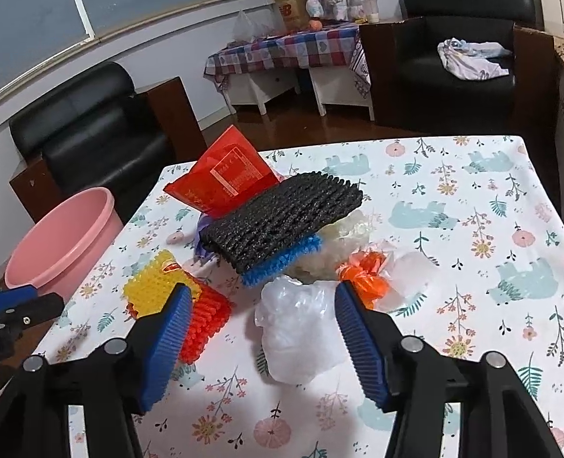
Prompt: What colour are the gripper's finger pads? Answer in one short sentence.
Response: The gripper's finger pads are dark blue.

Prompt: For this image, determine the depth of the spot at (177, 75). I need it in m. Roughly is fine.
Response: 1.84 metres

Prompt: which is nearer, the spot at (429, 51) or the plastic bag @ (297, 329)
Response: The plastic bag @ (297, 329)

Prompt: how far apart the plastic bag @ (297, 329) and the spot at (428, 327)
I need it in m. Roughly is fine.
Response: 0.09 metres

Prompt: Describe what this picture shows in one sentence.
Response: A robot gripper is in front of a pile of cloths and crumpled bags on a table with a floral cover, with a round tub to the left and black armchairs in the background.

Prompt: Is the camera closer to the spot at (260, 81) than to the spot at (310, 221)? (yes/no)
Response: No

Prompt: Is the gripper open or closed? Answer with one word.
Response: Open

